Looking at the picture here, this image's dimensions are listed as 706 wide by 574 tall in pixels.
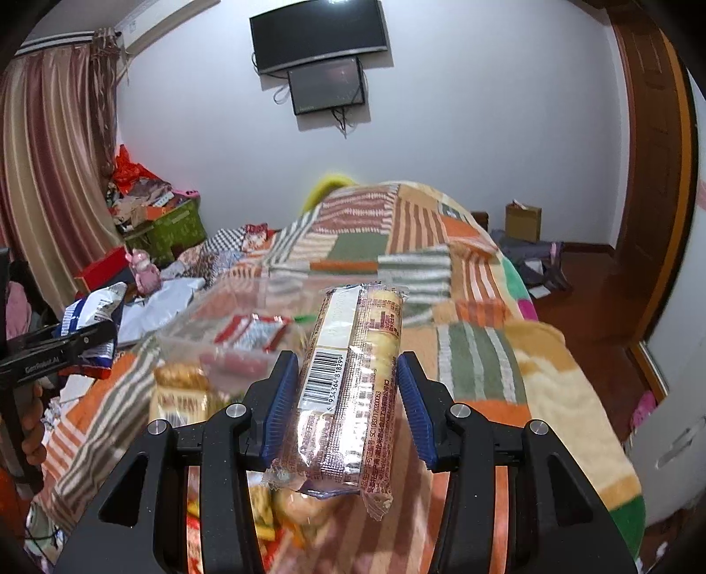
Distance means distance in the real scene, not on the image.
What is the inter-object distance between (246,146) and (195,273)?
0.916m

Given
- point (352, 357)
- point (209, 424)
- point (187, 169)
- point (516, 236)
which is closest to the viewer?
point (209, 424)

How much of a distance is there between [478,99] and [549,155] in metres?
0.571

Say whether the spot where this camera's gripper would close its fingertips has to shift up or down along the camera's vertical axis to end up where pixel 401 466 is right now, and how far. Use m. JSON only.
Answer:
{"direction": "down", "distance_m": 0.102}

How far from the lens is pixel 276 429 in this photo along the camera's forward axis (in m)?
0.076

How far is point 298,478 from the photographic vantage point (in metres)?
0.081

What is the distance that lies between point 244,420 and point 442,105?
162.5cm

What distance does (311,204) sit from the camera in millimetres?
1599

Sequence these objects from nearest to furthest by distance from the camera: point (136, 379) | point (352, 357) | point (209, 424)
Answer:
point (209, 424) → point (352, 357) → point (136, 379)

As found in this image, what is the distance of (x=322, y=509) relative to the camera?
0.471ft

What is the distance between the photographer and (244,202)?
1.665 metres

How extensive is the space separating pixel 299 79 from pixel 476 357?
153.6 cm

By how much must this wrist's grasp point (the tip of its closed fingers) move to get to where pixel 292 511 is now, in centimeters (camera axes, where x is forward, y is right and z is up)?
(1.1, -3.7, -11.3)

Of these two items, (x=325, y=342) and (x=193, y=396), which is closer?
(x=325, y=342)

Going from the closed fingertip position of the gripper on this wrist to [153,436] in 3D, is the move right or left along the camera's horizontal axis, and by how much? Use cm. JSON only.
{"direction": "left", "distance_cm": 5.7}

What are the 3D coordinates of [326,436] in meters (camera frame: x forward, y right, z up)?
(0.087, -0.007, -0.051)

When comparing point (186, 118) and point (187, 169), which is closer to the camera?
point (186, 118)

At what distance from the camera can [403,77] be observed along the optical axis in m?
1.108

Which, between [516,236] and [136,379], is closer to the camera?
[136,379]

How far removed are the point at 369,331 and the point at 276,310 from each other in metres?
0.344

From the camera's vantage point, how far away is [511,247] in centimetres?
124.5

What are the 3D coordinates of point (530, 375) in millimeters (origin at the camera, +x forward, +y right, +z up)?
(245, 207, -93)

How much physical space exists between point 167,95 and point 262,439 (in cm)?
219.9

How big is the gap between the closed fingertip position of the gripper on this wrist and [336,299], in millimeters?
35

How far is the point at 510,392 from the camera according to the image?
0.230 meters

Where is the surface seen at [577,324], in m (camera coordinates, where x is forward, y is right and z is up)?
(0.979, 1.149, -0.156)

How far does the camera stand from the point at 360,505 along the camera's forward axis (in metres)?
0.159
